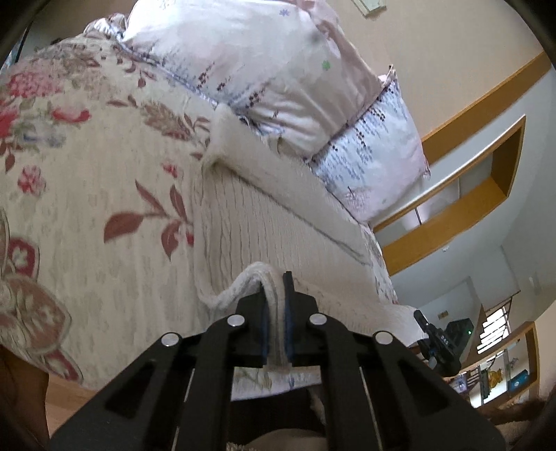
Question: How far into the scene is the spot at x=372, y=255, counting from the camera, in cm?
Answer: 70.6 centimeters

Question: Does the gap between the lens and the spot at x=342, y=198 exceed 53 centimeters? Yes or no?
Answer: yes

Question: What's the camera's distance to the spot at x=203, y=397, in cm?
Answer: 4.3 centimeters

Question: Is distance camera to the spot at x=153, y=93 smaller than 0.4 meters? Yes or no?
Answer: yes

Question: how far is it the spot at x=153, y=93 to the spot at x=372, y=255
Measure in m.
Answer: 0.769 meters

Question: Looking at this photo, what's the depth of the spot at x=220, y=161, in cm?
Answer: 25.5 centimeters

